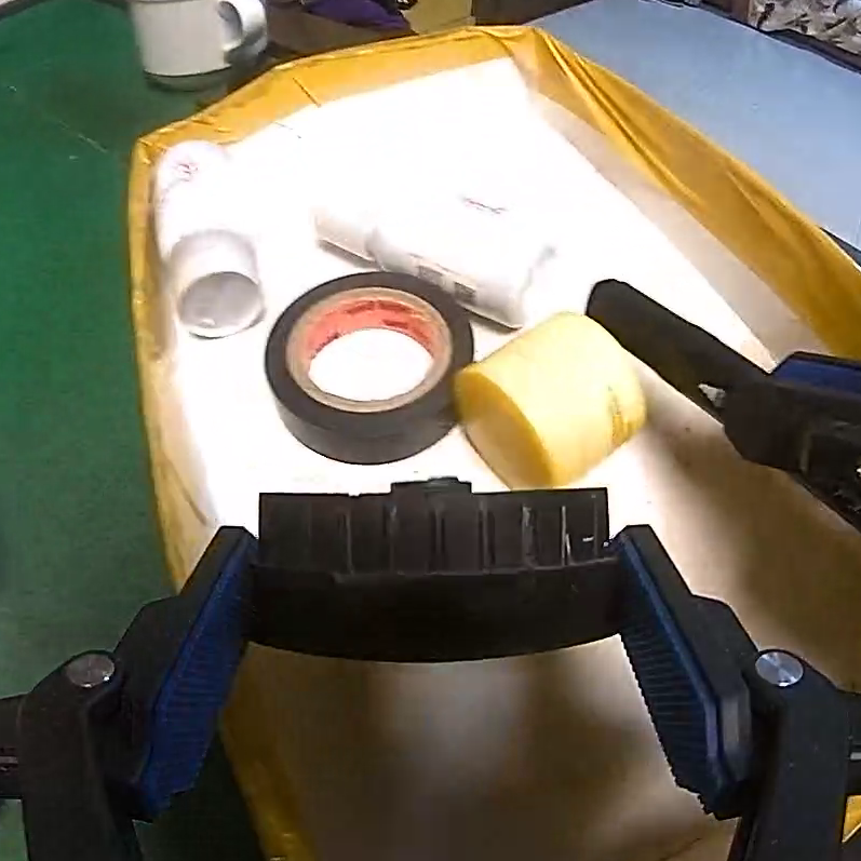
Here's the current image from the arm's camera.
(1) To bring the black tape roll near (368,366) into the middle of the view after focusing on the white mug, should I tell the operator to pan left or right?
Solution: Right
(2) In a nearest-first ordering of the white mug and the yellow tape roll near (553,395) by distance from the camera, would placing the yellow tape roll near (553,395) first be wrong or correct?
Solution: Correct
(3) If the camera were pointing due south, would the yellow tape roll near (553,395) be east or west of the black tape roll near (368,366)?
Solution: West
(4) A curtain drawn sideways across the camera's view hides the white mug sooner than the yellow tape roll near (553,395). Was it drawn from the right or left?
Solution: Left
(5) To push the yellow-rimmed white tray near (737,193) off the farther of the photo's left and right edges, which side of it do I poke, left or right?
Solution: Right
